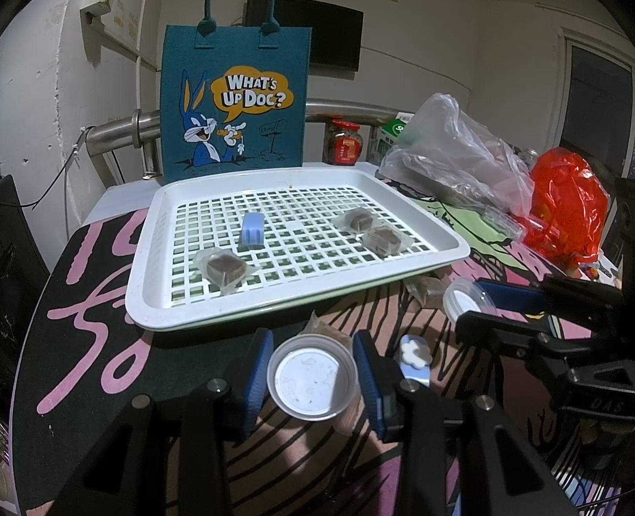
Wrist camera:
Is the worktop at pixel (96, 329) less than 0.095 m out from the lens? -> no
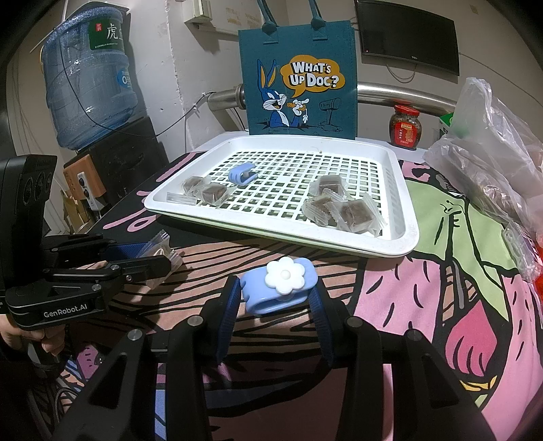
Is the white flower at pixel (280, 283) less than 0.25 m out from the lens? -> yes
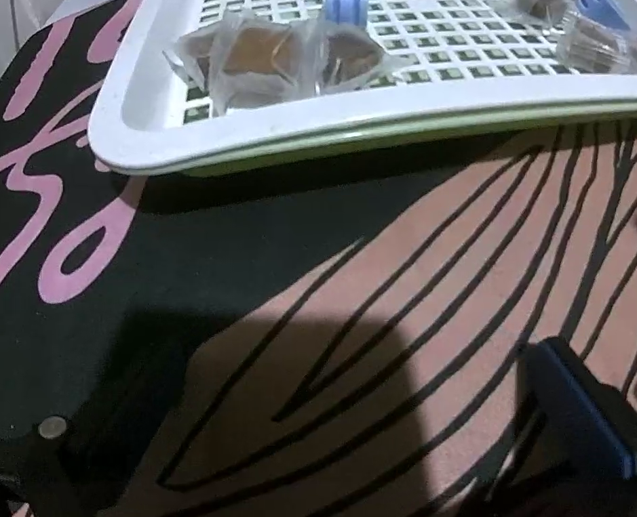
Is the white perforated tray at pixel (139, 114) less than 0.19 m out from the lens? -> yes
